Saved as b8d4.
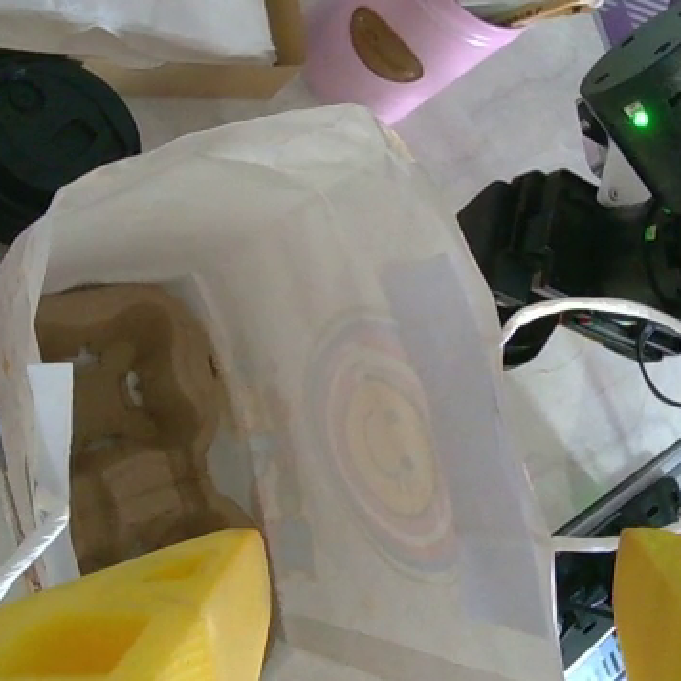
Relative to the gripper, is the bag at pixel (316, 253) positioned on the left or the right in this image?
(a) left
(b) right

a

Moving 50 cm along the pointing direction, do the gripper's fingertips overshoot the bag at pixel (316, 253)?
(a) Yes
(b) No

a

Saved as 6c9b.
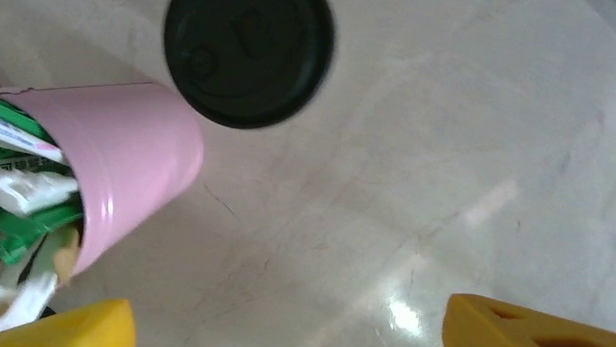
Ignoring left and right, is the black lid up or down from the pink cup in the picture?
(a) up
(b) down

a

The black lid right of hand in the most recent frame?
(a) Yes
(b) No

b

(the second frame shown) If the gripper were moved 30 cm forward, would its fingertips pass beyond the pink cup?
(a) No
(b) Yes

b

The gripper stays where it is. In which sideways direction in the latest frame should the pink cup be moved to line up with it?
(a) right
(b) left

a

